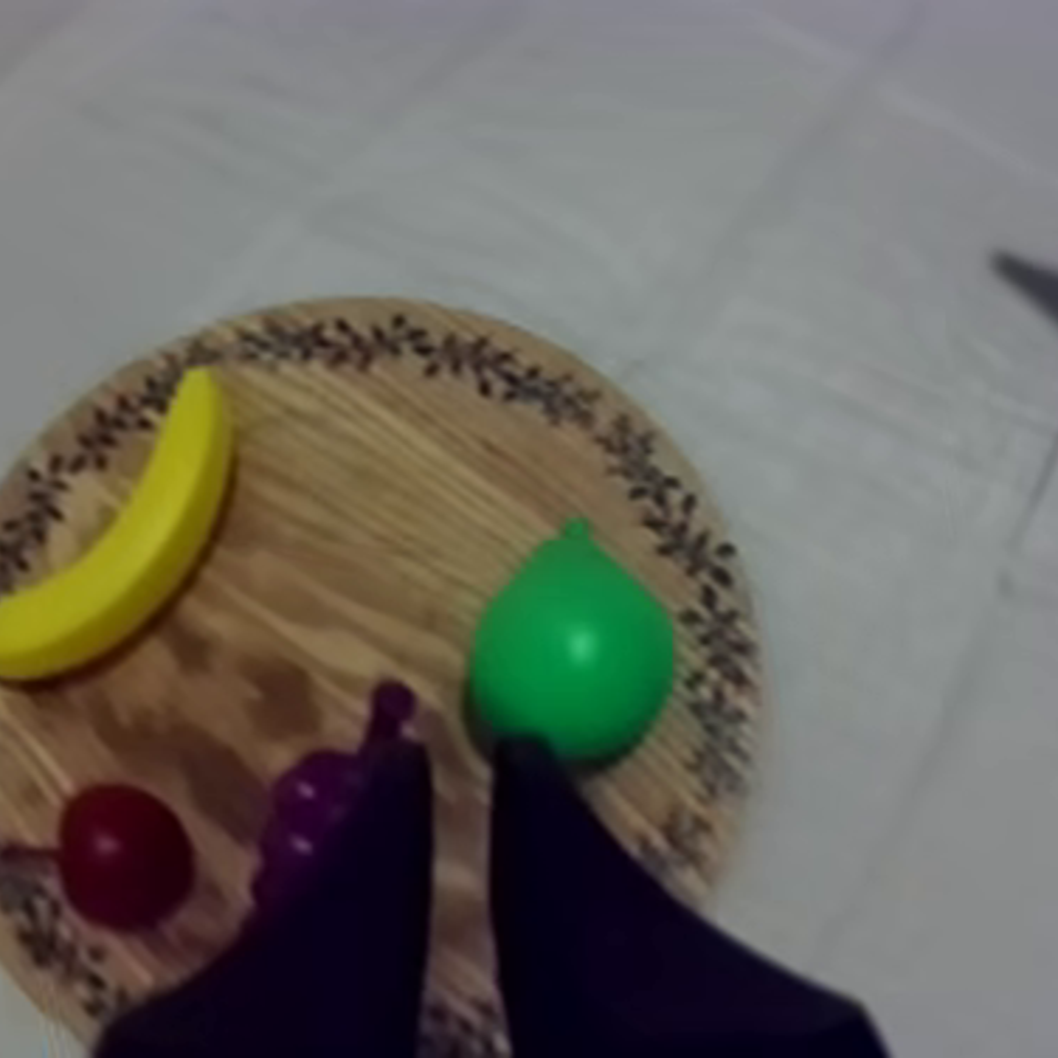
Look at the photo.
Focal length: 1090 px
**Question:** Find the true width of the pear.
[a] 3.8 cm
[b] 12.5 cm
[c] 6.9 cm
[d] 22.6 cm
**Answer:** c

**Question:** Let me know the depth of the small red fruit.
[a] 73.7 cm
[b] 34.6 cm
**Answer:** b

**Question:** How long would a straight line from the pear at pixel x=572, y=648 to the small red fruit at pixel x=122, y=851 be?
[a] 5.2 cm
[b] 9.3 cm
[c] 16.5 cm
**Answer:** c

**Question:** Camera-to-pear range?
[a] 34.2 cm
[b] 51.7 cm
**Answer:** a

